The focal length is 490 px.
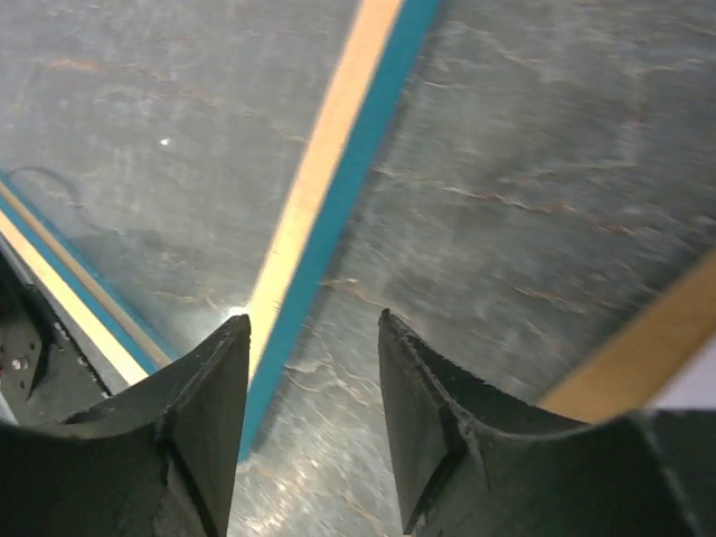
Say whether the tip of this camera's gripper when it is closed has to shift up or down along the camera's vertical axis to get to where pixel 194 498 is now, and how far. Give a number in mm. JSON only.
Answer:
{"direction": "down", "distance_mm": 21}

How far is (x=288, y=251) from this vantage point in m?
0.177

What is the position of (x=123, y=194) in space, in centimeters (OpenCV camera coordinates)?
(-13.3, -4.2, 26.3)

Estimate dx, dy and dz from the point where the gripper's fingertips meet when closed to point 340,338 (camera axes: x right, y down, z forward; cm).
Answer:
(0.7, 1.1, 4.4)

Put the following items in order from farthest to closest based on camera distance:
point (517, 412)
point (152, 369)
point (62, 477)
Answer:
point (152, 369) > point (517, 412) > point (62, 477)

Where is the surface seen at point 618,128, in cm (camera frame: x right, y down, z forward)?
(7.0, -3.8, 13.7)

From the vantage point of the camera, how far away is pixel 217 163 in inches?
8.70

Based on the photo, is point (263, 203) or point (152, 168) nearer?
point (263, 203)

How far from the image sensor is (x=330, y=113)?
161 millimetres

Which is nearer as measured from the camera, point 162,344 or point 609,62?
point 609,62

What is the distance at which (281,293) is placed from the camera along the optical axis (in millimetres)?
181

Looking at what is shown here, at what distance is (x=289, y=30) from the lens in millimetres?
192

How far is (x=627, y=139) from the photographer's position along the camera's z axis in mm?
136

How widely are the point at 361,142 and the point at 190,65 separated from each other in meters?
0.112

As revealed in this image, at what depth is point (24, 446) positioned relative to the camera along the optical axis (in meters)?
0.038

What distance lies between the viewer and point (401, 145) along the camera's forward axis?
17.1 centimetres

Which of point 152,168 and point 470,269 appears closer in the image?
point 470,269

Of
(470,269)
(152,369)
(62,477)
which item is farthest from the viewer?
(152,369)

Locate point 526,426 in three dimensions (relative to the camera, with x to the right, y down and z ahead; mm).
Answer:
(23, 22, 68)

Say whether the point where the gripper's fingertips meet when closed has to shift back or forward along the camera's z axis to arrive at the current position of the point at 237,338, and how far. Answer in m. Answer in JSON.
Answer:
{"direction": "back", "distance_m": 0.029}

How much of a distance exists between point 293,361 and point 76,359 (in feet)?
0.624

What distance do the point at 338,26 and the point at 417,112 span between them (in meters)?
0.048

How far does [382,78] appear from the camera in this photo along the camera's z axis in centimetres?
15.7

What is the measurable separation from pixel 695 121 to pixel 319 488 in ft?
0.602

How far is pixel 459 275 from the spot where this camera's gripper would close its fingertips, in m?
0.052

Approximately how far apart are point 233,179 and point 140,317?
0.346 ft

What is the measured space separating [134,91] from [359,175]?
0.501 ft
